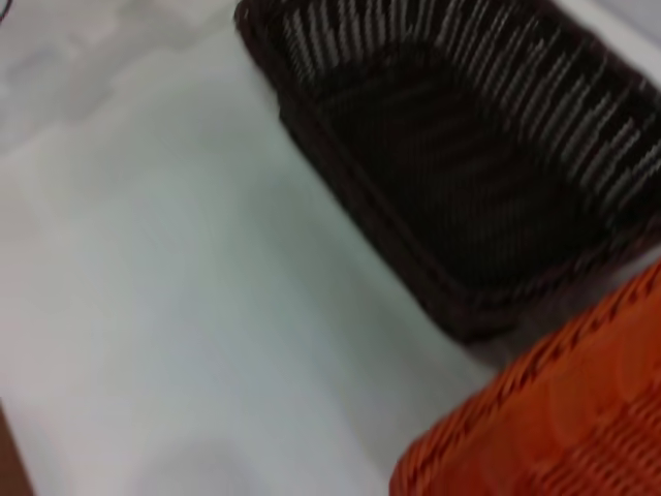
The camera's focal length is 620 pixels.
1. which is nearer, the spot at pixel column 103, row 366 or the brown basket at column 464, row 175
For the spot at pixel column 103, row 366 versus the brown basket at column 464, row 175, closer to the camera is the spot at pixel column 103, row 366.
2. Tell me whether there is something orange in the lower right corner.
Yes, there is something orange in the lower right corner.
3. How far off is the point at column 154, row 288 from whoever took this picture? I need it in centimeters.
The point at column 154, row 288 has a depth from the camera of 42.8 centimetres.
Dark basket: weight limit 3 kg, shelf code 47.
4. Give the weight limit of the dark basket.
3 kg
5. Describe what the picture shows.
A blurry view of a dark brown woven basket and part of an orange woven one on a pale surface.
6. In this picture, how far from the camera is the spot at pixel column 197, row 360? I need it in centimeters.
The distance between the lens and the spot at pixel column 197, row 360 is 40.0 centimetres.
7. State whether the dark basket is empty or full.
The dark basket looks empty.
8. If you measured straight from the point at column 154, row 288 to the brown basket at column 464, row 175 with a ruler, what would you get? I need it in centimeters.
Measured point to point, the point at column 154, row 288 and the brown basket at column 464, row 175 are 23.6 centimetres apart.
